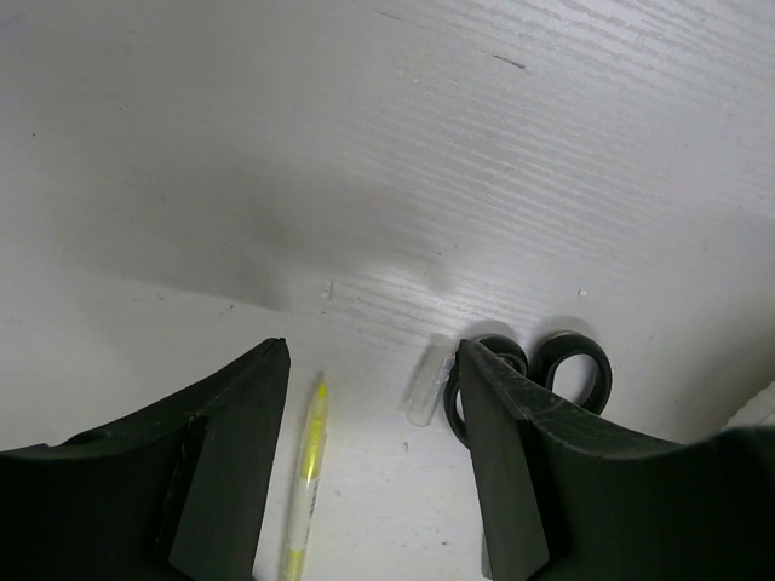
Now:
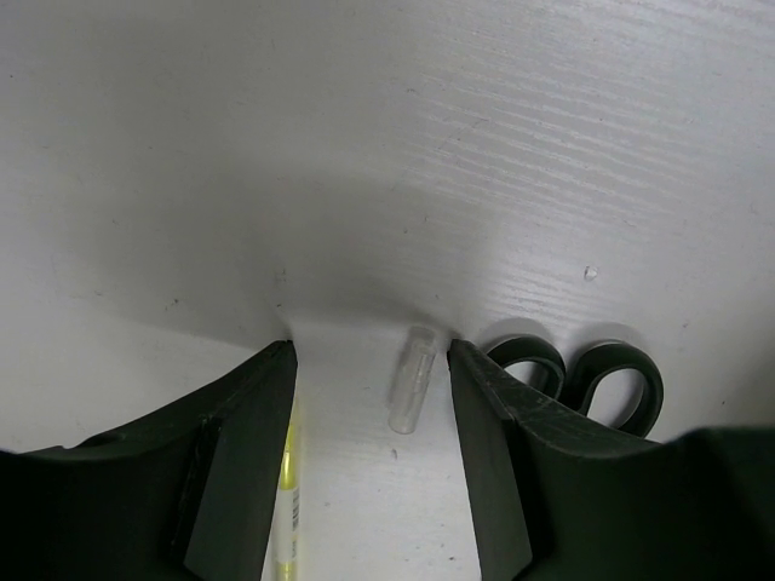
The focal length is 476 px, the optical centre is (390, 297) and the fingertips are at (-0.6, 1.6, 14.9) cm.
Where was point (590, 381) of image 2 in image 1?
[549, 367]
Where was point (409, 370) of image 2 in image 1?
[429, 371]
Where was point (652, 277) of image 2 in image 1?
[624, 295]
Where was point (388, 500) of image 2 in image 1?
[395, 489]
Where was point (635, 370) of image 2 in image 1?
[587, 356]
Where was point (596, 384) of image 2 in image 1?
[555, 369]
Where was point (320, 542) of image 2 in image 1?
[328, 530]
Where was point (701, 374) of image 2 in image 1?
[656, 373]
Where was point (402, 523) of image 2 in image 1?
[405, 510]
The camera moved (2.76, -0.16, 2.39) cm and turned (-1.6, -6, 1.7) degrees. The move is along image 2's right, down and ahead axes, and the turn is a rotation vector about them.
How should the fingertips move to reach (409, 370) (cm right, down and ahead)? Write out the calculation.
In image 1: (429, 371)
Lens distortion: small
Corrected for the turn = (429, 371) rotated by (1.6, 6, -1.7) degrees = (482, 356)
Shift in x = 482 - 409 = 73 px
Pixels from centre = 482 - 390 = 92 px
Depth = (focal length * move right - pixels from centre * move ahead) / shift = (476 * 2.76 - 92 * 2.39) / 73 = (1313.76 - 219.88) / 73 = 1093.88 / 73 = 15.0 cm
Right of the camera = (x - centre x) * depth / focal length = (409 - 390) * 15.0 / 476 = 0.6 cm
Down from the camera = (y - centre y) * depth / focal length = (370 - 297) * 15.0 / 476 = 2.3 cm
Offset = (right, down, depth) - fingertips = (0.6, 2.3, 15.0) - (-0.6, 1.6, 14.9) = (1.2, 0.7, 0.1) cm
Between the fingers? yes
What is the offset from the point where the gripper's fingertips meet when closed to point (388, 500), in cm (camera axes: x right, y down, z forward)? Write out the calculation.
In image 1: (395, 489)
Lens distortion: small
Corrected for the turn = (395, 489) rotated by (1.6, 6, -1.7) degrees = (450, 474)
Shift in x = 450 - 388 = 62 px
Pixels from centre = 450 - 390 = 60 px
Depth = (focal length * move right - pixels from centre * move ahead) / shift = (476 * 2.76 - 60 * 2.39) / 62 = (1313.76 - 143.4) / 62 = 1170.36 / 62 = 18.9 cm
Right of the camera = (x - centre x) * depth / focal length = (388 - 390) * 18.9 / 476 = -0.1 cm
Down from the camera = (y - centre y) * depth / focal length = (500 - 297) * 18.9 / 476 = 8.1 cm
Offset = (right, down, depth) - fingertips = (-0.1, 8.1, 18.9) - (-0.6, 1.6, 14.9) = (0.5, 6.5, 4.0) cm
Between the fingers? no
